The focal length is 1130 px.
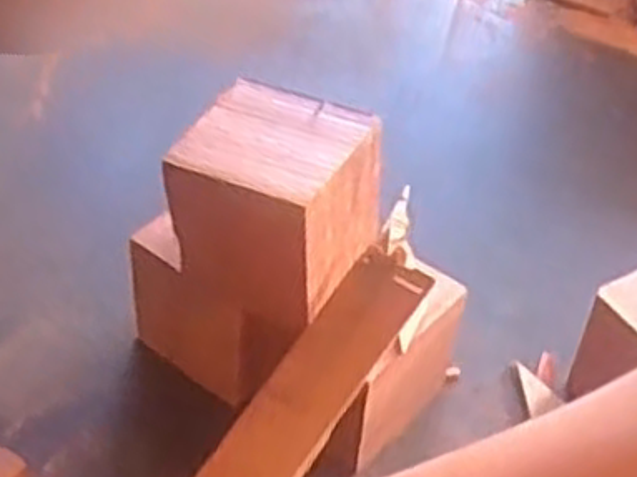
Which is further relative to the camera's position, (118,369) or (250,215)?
(118,369)

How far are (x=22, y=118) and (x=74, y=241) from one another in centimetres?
9.5

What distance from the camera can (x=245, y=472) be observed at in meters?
0.365

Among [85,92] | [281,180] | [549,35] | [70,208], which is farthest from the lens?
[549,35]

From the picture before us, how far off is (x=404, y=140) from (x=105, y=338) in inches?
7.38

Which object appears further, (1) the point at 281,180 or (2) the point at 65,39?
(2) the point at 65,39

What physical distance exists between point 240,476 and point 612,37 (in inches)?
14.90

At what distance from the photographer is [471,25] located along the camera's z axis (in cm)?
64.1

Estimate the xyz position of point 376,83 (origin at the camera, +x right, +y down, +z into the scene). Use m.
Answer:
(0.030, -0.080, 0.593)

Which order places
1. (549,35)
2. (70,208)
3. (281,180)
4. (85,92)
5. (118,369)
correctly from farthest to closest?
(549,35)
(85,92)
(70,208)
(118,369)
(281,180)

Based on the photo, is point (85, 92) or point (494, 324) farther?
point (85, 92)

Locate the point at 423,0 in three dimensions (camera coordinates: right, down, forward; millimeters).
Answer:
(60, -135, 652)

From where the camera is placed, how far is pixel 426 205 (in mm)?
520

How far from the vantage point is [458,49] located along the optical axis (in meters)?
0.624

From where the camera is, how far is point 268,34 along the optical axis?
611 millimetres

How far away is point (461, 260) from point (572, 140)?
0.380 feet

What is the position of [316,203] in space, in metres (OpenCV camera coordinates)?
(-0.001, -0.011, 0.360)

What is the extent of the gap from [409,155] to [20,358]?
0.212 m

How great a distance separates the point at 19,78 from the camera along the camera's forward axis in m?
0.575

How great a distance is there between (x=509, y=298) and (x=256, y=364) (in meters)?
0.140

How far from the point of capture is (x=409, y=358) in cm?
39.6

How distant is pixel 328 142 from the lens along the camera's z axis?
1.242 ft

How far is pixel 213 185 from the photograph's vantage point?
36.9cm
